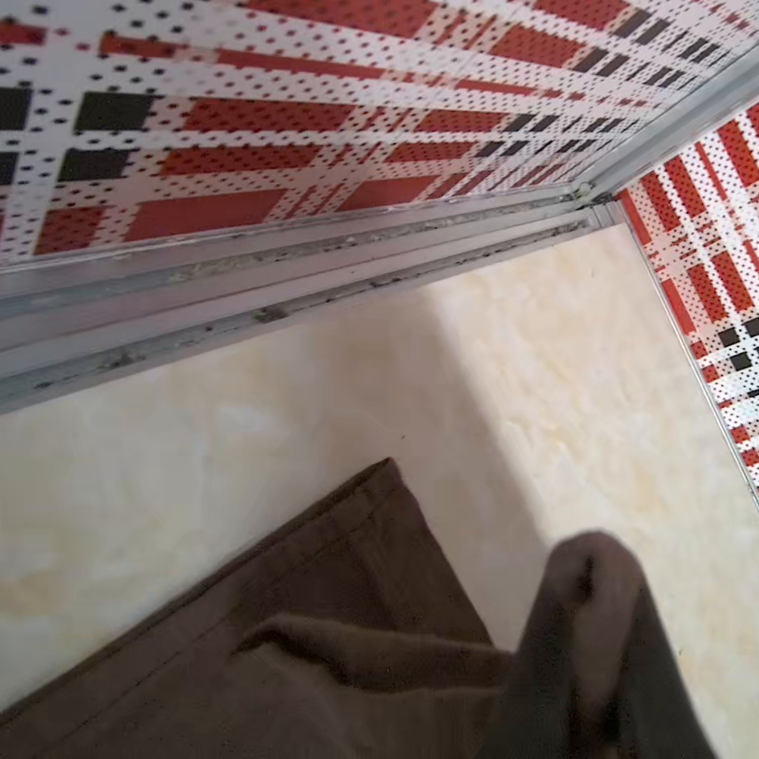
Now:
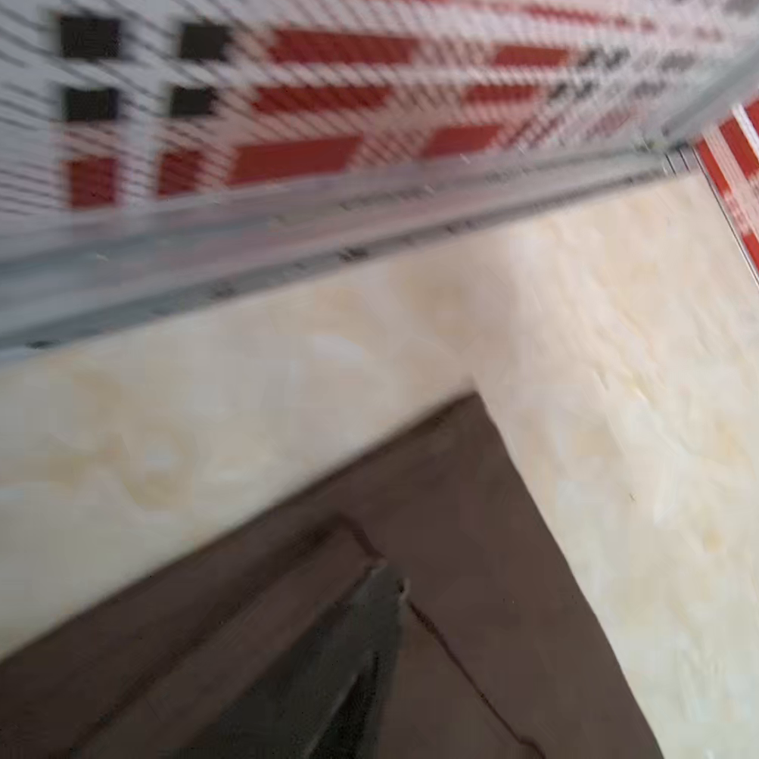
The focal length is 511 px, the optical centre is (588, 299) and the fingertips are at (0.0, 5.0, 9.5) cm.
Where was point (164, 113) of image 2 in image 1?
[62, 175]
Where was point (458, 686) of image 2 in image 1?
out of view
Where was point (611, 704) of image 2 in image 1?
out of view
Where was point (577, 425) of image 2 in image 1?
[500, 483]
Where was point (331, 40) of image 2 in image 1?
[254, 107]
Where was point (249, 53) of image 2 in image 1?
[161, 118]
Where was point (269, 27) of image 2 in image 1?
[186, 95]
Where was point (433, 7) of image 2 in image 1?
[366, 80]
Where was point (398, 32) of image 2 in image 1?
[327, 100]
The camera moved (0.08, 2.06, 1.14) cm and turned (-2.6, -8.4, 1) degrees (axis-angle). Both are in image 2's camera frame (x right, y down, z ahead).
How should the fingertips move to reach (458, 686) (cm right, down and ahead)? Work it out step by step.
In image 1: out of view, so can't triangulate
Estimated depth ≈ 22.2 cm
Right of the camera ≈ -5.7 cm
Down from the camera ≈ 15.8 cm
From the fingertips = (right, down, depth) - fingertips = (-5.7, 15.8, 22.2) - (0.0, 5.0, 9.5) = (-5.7, 10.8, 12.7) cm
Would the fingertips close on that exact spot? no
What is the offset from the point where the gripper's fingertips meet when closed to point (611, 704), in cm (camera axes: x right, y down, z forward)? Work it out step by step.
In image 1: out of view, so can't triangulate
Estimated depth ≈ 26.9 cm
Right of the camera ≈ 1.2 cm
Down from the camera ≈ 20.0 cm
From the fingertips = (right, down, depth) - fingertips = (1.2, 20.0, 26.9) - (0.0, 5.0, 9.5) = (1.2, 15.0, 17.4) cm
Would the fingertips close on that exact spot? no
